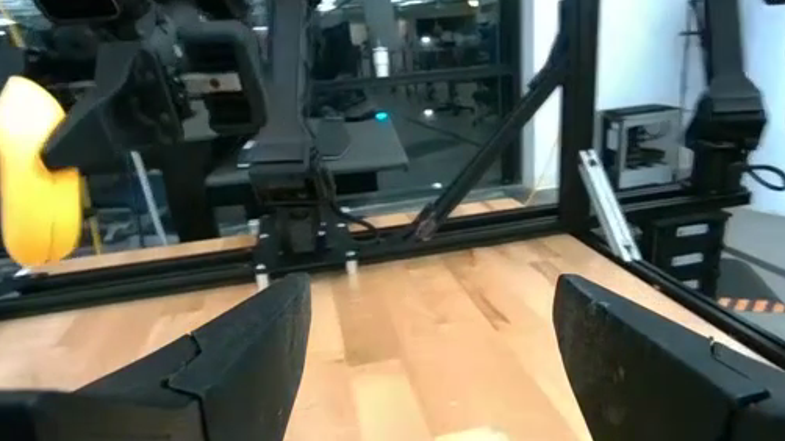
Q1. Left or right of the claw is the curved yellow plastic banana near 38,193?
A1. left

Q2. Distance from the jaw tips to the curved yellow plastic banana near 38,193 along the approach axis? I need it in centimetres. Round it.
A2. 13 cm

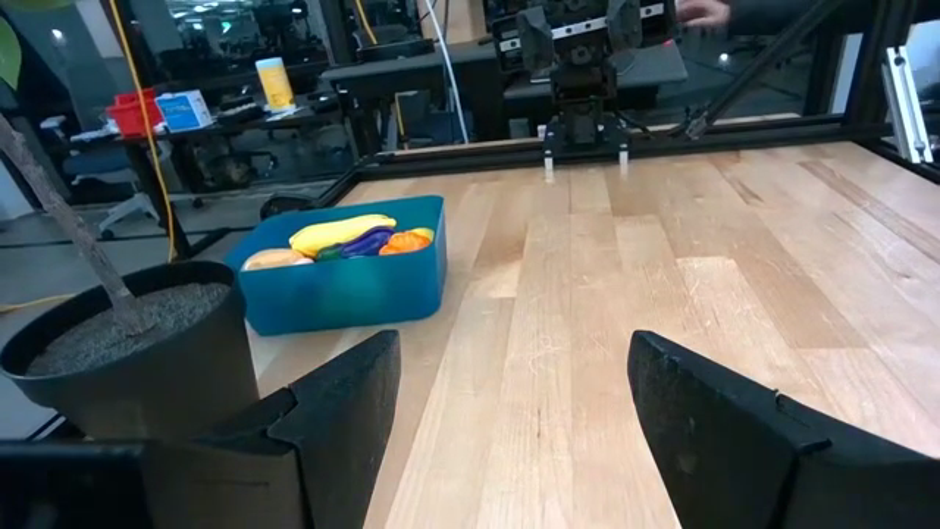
Q3. Left or right of the claw is the curved yellow plastic banana near 328,234?
A3. left

Q4. Distance from the jaw tips to the curved yellow plastic banana near 328,234 along the approach axis? I need it in centimetres. Round it.
A4. 33 cm

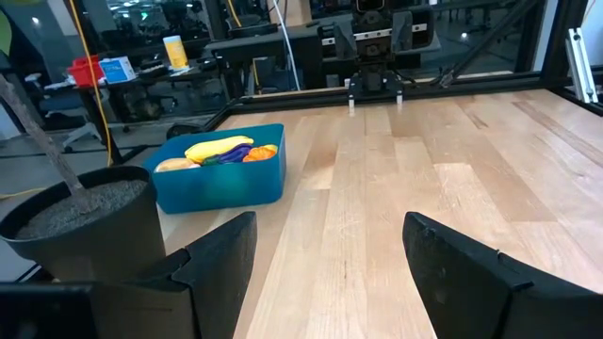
Q5. Left or right of the claw is the banana near 208,149?
A5. left

Q6. Distance from the jaw tips to the banana near 208,149 along the approach axis? I need it in centimetres. Round it.
A6. 33 cm

